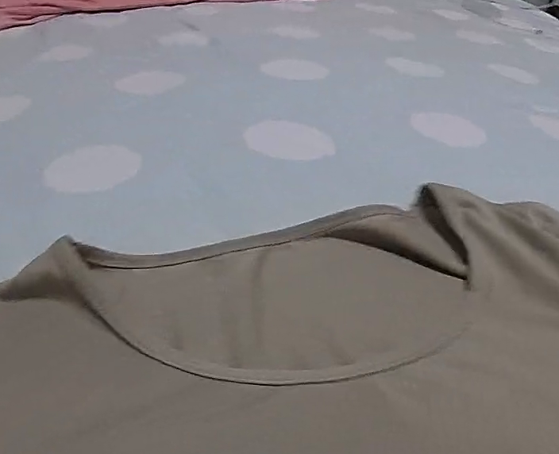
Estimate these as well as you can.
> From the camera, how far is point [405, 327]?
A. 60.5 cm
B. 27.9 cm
B
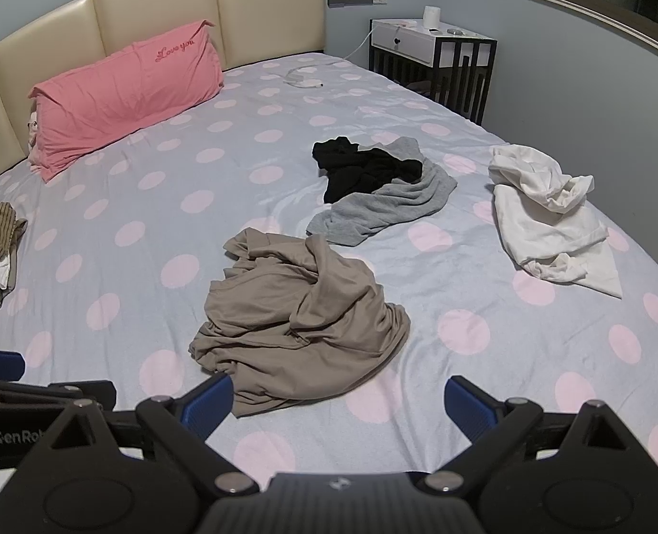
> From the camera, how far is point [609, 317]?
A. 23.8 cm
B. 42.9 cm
B
